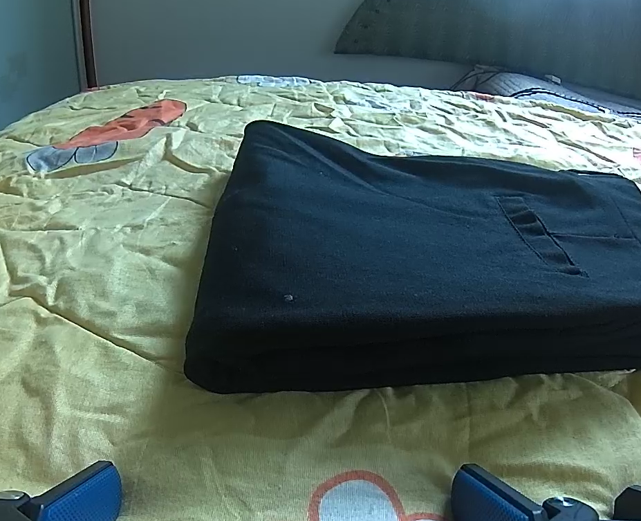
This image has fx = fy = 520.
In terms of distance to the camera, between the point at (491,72) and the point at (547,359) the larger belongs to the point at (491,72).
Taking depth into account, the point at (491,72) and the point at (81,205) are 49 inches apart.
The vector from the point at (198,432) to the point at (502,438) has a length of 4 inches.
The depth of the point at (81,205) exceeds that of the point at (502,438) by 6 inches.
